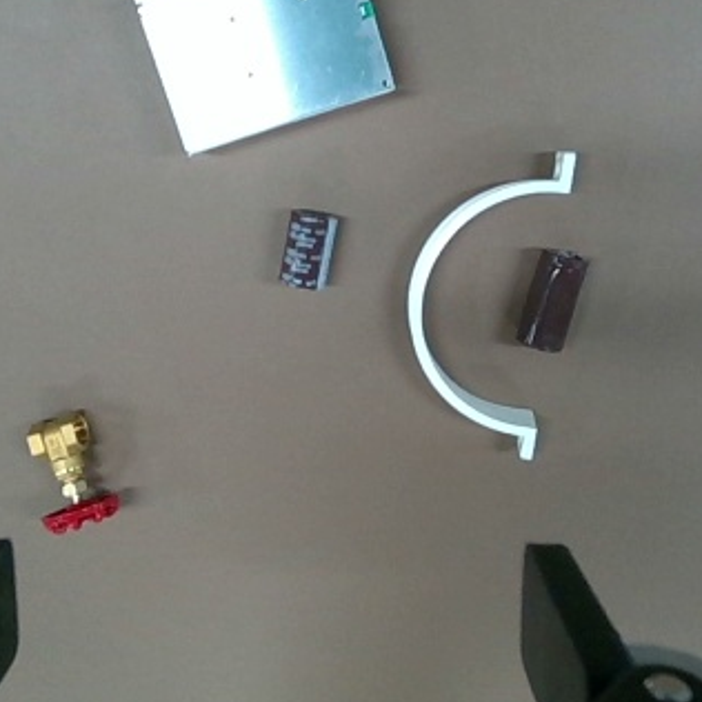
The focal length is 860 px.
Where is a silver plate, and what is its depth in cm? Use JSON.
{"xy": [263, 38], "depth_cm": 50.0}
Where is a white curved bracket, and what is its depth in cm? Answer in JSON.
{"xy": [509, 420], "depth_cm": 55.6}
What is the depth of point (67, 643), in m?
0.627
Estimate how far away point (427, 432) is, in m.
0.584
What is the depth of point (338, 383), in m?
0.579
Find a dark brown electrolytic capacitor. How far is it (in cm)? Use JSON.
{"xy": [549, 305], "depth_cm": 53.6}
